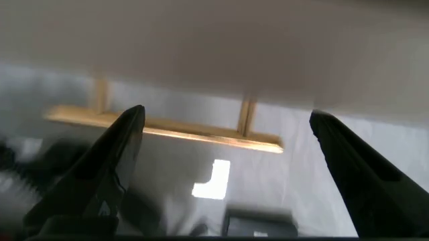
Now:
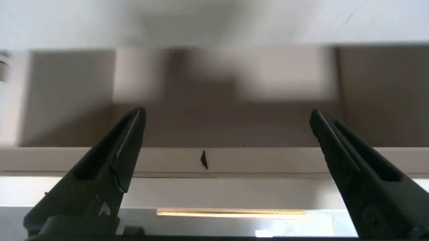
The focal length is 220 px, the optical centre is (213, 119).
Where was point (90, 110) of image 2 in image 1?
out of view
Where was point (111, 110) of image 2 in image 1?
out of view
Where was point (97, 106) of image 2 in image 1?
out of view
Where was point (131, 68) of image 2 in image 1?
out of view
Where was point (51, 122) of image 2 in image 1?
out of view
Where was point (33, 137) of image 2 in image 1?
out of view
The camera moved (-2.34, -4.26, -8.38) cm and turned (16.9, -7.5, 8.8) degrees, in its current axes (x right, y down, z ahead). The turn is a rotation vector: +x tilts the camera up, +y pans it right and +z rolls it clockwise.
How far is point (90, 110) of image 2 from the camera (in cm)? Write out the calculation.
In image 1: out of view, so can't triangulate
Depth ≈ 24.8 cm
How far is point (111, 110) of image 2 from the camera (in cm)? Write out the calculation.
In image 1: out of view, so can't triangulate
Depth ≈ 28.8 cm
